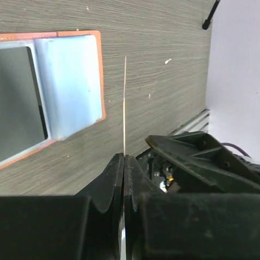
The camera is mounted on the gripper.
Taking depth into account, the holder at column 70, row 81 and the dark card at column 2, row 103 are 7 cm apart.
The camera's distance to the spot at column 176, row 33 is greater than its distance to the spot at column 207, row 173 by 27 cm.
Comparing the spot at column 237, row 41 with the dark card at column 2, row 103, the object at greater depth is the spot at column 237, row 41.
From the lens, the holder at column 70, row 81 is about 23 cm away.
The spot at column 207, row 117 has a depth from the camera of 74 cm.
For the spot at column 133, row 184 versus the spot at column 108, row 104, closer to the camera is the spot at column 133, row 184.
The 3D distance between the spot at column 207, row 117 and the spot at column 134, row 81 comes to 46 cm.
